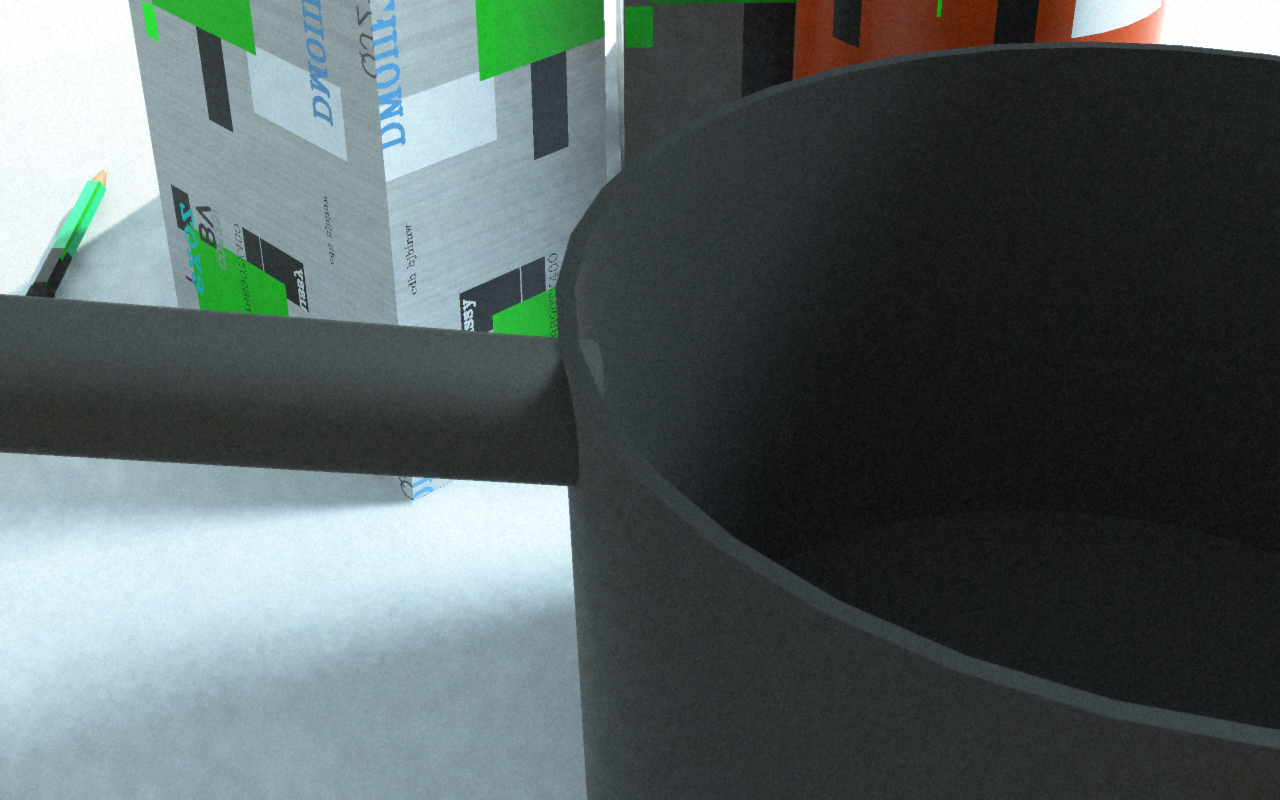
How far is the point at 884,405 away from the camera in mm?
392

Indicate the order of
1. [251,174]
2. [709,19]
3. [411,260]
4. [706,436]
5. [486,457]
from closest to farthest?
[486,457], [706,436], [411,260], [251,174], [709,19]

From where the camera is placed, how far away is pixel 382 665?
377 mm

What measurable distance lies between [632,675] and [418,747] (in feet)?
0.36

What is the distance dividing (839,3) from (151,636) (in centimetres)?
20.8

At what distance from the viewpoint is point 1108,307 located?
0.39m

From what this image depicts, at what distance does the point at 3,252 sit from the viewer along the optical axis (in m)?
0.53

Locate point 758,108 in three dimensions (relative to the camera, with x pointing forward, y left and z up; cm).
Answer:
(33.6, -2.2, 5.4)

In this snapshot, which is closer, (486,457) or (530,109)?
(486,457)

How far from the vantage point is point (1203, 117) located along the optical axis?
360 millimetres

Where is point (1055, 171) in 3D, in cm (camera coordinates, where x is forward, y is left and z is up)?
(37.0, -8.5, 4.7)

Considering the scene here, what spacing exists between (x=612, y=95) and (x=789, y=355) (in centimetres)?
27.0

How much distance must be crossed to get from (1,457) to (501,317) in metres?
0.13

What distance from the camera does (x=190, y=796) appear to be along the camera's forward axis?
345 millimetres

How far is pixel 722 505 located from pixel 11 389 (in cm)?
17.0

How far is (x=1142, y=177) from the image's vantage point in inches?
14.55

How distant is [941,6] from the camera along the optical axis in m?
0.40

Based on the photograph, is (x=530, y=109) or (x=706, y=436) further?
(x=530, y=109)

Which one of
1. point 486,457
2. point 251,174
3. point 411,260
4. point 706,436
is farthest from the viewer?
point 251,174

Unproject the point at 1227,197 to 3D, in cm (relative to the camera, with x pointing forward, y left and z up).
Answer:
(36.7, -11.9, 4.1)

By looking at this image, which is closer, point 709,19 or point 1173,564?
point 1173,564

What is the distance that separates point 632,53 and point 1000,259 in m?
0.15

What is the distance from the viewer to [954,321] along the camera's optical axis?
38.6 centimetres
